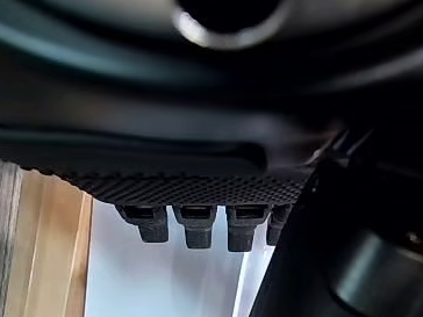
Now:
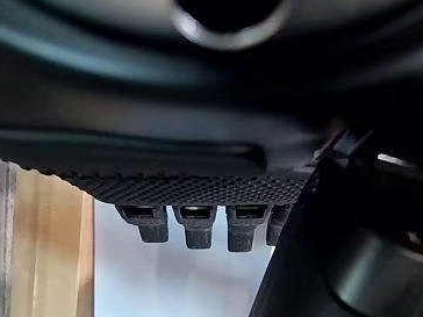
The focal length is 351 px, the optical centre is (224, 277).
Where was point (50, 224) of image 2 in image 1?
[55, 196]
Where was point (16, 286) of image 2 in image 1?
[17, 256]
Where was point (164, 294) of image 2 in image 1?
[153, 273]
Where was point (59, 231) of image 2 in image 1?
[63, 204]
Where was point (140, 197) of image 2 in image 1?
on the gripper
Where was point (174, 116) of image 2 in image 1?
on the gripper
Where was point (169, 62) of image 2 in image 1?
on the gripper
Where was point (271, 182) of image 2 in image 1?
on the gripper
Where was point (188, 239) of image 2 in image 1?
on the gripper
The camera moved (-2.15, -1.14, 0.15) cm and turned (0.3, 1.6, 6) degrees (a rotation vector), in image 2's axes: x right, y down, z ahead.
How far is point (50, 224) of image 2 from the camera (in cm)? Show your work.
In image 1: (55, 196)
Lens distortion: small
With the camera's turn undone = (55, 196) rotated by (-0.3, -1.6, -6) degrees = (35, 216)
Disparity in x = 35 - 50 = -15 px
Pixels from centre = 35 - 224 = -189 px
Depth = (focal length * move right - pixels from centre * move ahead) / disparity = (351 * (-2.15) - (-189) * 0.15) / (-15) = (-754.65 - (-28.35)) / (-15) = -726.3 / (-15) = 48.4 cm
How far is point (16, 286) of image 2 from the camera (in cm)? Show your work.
In image 1: (17, 256)
Lens distortion: small
With the camera's turn undone = (17, 256) rotated by (-0.3, -1.6, -6) degrees = (3, 280)
Disparity in x = 3 - 16 = -13 px
Pixels from centre = 3 - 224 = -221 px
Depth = (focal length * move right - pixels from centre * move ahead) / disparity = (351 * (-2.15) - (-221) * 0.15) / (-13) = (-754.65 - (-33.15)) / (-13) = -721.5 / (-13) = 55.5 cm
